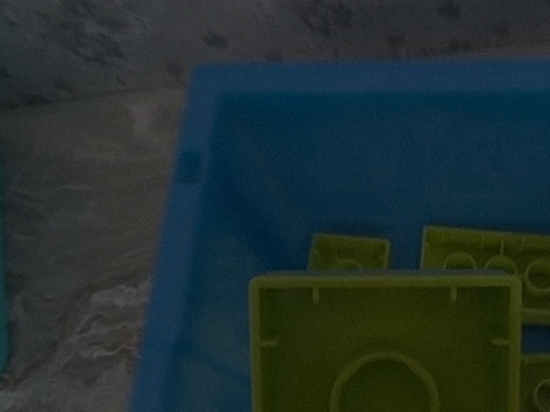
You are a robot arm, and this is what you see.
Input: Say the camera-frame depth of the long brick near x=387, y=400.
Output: Approx. 8.1 centimetres.
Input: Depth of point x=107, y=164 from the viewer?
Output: Approx. 35.3 centimetres.
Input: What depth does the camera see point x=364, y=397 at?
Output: Approx. 8.2 centimetres.
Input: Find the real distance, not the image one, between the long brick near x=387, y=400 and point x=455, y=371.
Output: Approx. 0.9 centimetres.
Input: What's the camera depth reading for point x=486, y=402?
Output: Approx. 7.9 centimetres.
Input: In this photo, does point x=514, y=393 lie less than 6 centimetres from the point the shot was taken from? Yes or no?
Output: No.
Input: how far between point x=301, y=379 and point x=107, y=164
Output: Approx. 28.6 centimetres.
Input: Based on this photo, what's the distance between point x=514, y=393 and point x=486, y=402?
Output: Approx. 0.4 centimetres.
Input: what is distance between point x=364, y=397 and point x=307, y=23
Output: Approx. 27.8 centimetres.
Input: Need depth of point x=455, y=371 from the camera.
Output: Approx. 8.0 centimetres.
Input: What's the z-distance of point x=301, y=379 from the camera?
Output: Approx. 8.3 centimetres.
